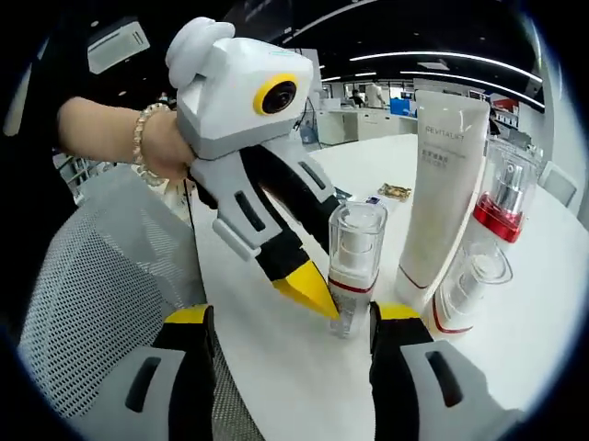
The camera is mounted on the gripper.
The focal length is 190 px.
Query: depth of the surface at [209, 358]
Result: around 65 mm
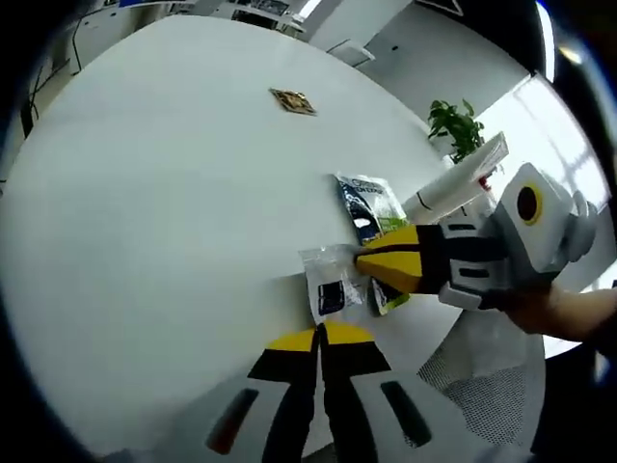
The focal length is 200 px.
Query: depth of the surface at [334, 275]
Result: around 138 mm
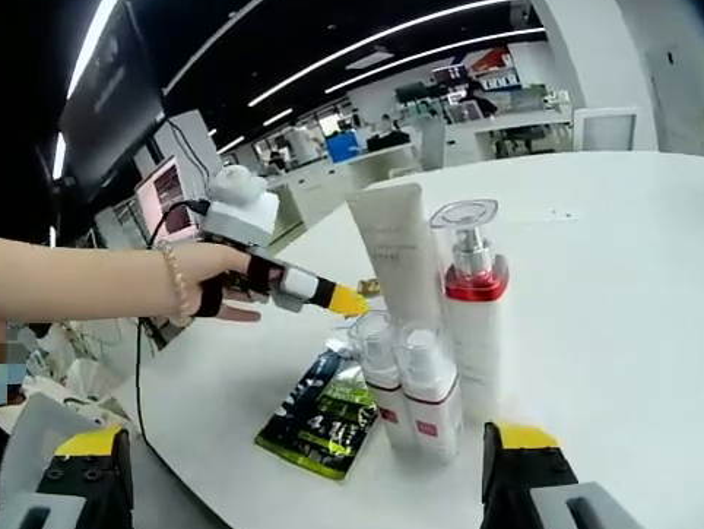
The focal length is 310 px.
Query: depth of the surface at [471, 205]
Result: around 174 mm
